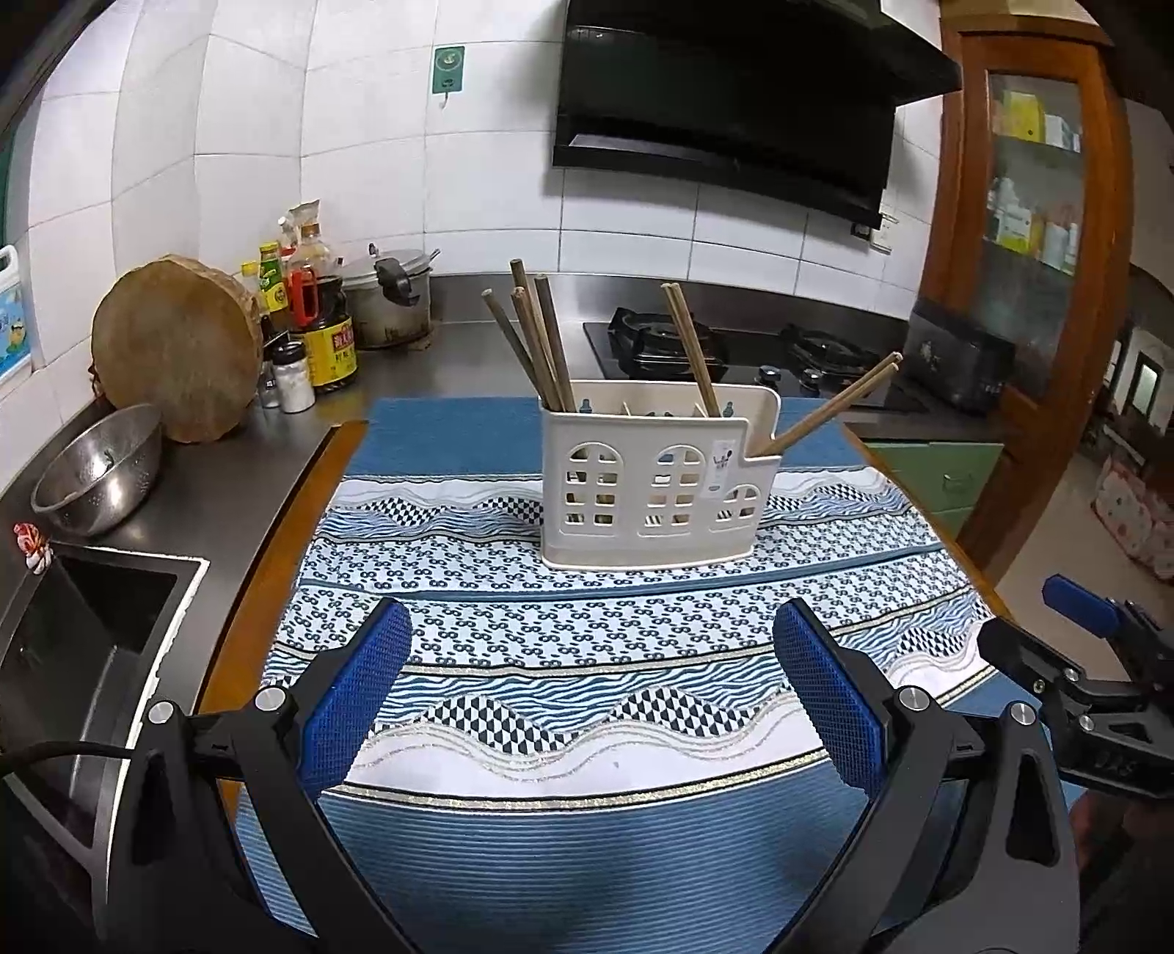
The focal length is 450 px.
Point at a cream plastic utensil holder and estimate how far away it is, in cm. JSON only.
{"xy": [637, 492], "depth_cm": 33.4}
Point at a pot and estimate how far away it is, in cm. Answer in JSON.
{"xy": [368, 286], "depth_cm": 73.7}
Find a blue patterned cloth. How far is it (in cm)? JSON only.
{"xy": [588, 759], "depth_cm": 24.2}
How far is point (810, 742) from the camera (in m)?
0.247
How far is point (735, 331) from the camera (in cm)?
110.7
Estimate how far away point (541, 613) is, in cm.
33.7
